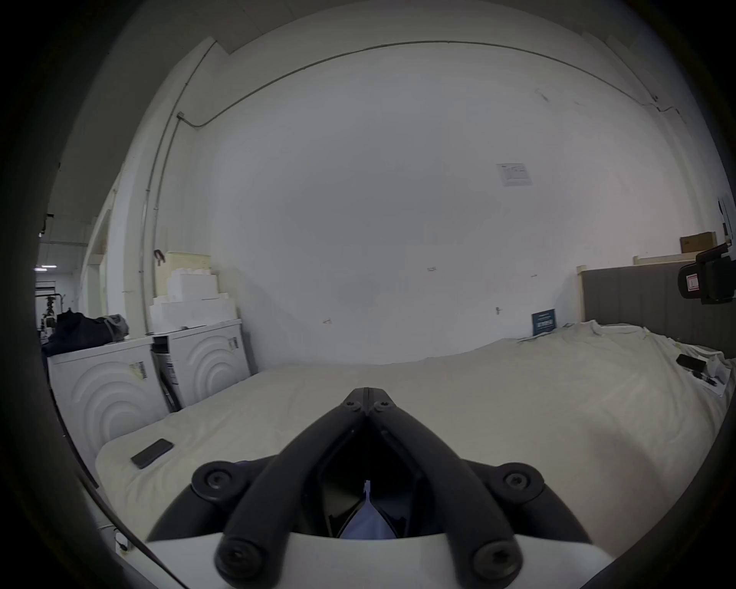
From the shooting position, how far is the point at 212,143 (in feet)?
4.97

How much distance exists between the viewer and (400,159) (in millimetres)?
1167

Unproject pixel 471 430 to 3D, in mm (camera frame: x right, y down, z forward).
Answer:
(254, 335, 435)

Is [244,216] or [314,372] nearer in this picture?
[314,372]

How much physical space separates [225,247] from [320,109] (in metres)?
1.32

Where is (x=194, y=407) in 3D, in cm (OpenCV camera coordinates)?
(-74.5, 48.1, 65.2)

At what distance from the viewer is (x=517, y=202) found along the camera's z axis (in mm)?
1038

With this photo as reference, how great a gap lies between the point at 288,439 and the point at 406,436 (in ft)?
2.00

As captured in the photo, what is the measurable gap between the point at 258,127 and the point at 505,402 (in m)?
2.42

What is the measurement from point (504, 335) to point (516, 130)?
140.9 centimetres

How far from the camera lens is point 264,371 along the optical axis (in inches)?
45.97

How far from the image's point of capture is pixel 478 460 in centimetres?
32.8

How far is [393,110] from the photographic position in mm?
1156

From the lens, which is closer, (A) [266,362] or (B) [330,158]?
(B) [330,158]

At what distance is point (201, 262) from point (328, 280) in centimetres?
95.7

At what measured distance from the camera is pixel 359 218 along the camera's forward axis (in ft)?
4.03

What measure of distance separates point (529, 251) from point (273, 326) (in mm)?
1687

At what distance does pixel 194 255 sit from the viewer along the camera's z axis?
117.8 centimetres

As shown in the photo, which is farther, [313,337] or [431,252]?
[313,337]

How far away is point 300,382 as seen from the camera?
0.97 meters

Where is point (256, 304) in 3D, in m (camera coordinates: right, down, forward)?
(-0.784, 0.063, 1.393)
